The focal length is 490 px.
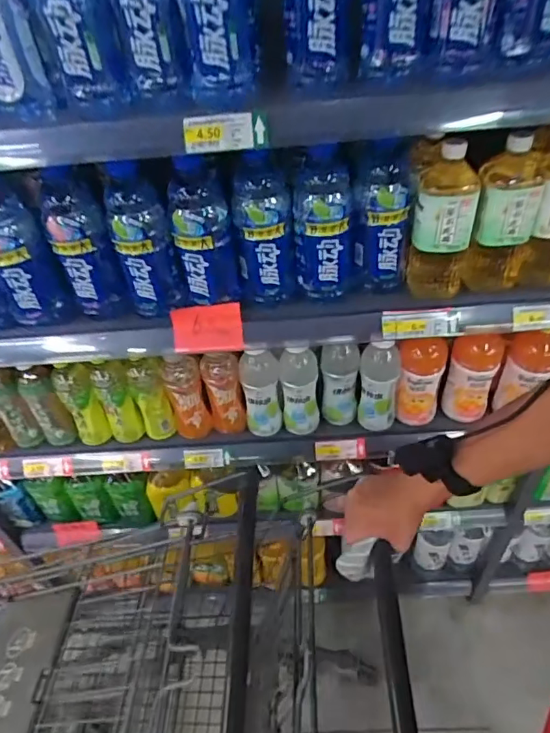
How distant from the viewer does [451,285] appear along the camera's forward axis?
0.76 metres

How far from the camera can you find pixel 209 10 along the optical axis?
1.634 feet

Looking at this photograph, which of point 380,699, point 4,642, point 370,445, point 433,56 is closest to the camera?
point 433,56

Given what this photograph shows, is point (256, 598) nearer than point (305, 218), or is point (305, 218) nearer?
point (305, 218)

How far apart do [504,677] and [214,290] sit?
1.28 m

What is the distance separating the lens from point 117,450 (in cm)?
97.1

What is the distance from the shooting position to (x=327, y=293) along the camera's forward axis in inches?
29.41

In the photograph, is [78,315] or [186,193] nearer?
[186,193]

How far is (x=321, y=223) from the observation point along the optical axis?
0.67 meters

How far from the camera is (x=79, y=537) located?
1177mm

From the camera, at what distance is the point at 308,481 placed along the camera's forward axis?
1079mm

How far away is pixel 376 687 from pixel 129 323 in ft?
3.80

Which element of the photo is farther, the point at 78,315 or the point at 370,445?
the point at 370,445

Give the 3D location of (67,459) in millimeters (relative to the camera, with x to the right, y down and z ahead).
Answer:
(-413, 185, 979)

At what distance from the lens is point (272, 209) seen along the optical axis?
0.66 m

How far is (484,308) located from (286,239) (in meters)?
0.32

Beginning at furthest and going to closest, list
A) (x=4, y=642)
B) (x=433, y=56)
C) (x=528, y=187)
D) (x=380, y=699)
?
(x=380, y=699), (x=4, y=642), (x=528, y=187), (x=433, y=56)

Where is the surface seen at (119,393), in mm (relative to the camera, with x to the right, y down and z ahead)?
(-280, 49, 889)

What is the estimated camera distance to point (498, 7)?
1.667ft

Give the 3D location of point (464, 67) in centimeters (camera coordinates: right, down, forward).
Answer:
(20.7, -32.6, 53.8)

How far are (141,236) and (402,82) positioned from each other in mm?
374

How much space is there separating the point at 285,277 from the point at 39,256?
1.171 feet

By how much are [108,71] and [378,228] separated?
15.09 inches
